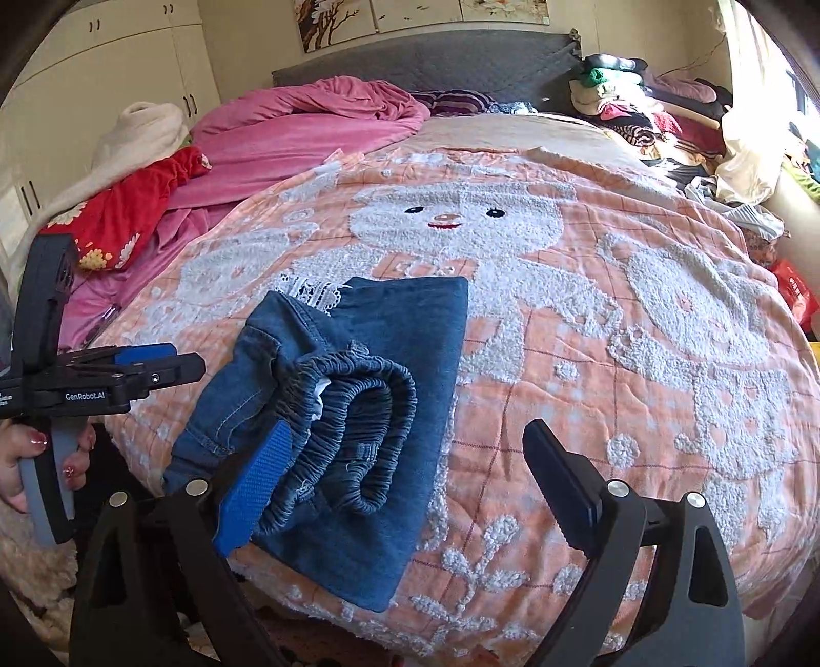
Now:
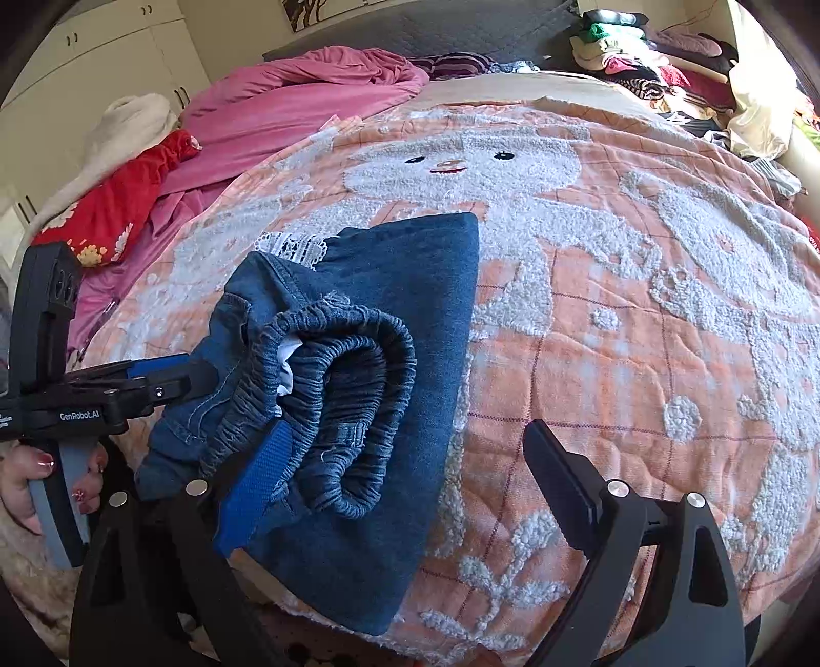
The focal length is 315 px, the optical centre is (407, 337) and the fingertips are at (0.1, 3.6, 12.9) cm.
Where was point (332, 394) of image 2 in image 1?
[348, 420]
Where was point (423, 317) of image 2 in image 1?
[421, 364]
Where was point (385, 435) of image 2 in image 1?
[392, 454]
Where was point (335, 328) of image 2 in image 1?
[358, 372]
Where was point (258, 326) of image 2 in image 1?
[289, 362]
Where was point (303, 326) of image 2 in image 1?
[337, 370]
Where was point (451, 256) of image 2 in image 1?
[445, 315]
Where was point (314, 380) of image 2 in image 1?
[340, 409]
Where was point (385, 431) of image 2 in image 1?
[392, 451]
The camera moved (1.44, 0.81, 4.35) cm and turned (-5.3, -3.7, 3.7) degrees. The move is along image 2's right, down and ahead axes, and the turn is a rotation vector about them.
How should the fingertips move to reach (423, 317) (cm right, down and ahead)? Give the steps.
In image 1: (421, 364)
Lens distortion: small
Without the rotation = (421, 364) rotated by (5.3, 3.7, -3.7) degrees = (442, 333)
Parallax in x = 442 - 423 = 19 px
Pixels from centre = 442 - 407 = 35 px
Depth = (focal length × move right - pixels from centre × move ahead) / parallax = (315 × 1.44 - 35 × 4.35) / 19 = (453.6 - 152.25) / 19 = 301.35 / 19 = 15.9 cm
Right of the camera = (x - centre x) × depth / focal length = (423 - 407) × 15.9 / 315 = 0.8 cm
Down from the camera = (y - centre y) × depth / focal length = (317 - 337) × 15.9 / 315 = -1.0 cm
Offset = (right, down, depth) - fingertips = (0.8, -1.0, 15.9) - (0.1, 3.6, 12.9) = (0.7, -4.6, 3.0) cm
If I closed now, would that point be between the fingertips? no
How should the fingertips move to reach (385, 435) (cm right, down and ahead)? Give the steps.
In image 1: (392, 454)
Lens distortion: small
Without the rotation = (392, 454) rotated by (5.3, 3.7, -3.7) degrees = (419, 422)
Parallax in x = 419 - 385 = 34 px
Pixels from centre = 419 - 407 = 12 px
Depth = (focal length × move right - pixels from centre × move ahead) / parallax = (315 × 1.44 - 12 × 4.35) / 34 = (453.6 - 52.2) / 34 = 401.4 / 34 = 11.8 cm
Right of the camera = (x - centre x) × depth / focal length = (385 - 407) × 11.8 / 315 = -0.8 cm
Down from the camera = (y - centre y) × depth / focal length = (435 - 337) × 11.8 / 315 = 3.7 cm
Offset = (right, down, depth) - fingertips = (-0.8, 3.7, 11.8) - (0.1, 3.6, 12.9) = (-0.9, 0.1, -1.1) cm
If I closed now, would that point be between the fingertips? yes
